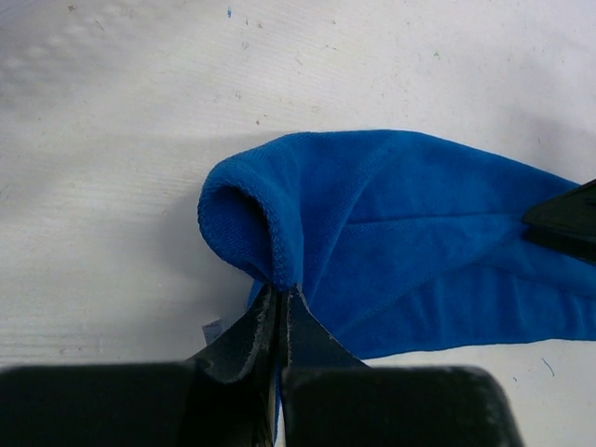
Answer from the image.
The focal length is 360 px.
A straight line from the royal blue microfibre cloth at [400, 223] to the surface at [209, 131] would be 13.0 centimeters long.
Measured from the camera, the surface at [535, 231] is 27.8 centimeters away.
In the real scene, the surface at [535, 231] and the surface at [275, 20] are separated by 24.2 centimeters, point to point.
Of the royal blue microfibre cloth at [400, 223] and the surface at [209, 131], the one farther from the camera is the royal blue microfibre cloth at [400, 223].
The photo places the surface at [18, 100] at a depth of 16.0 centimeters.
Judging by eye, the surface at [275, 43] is 21.6 centimeters from the camera.
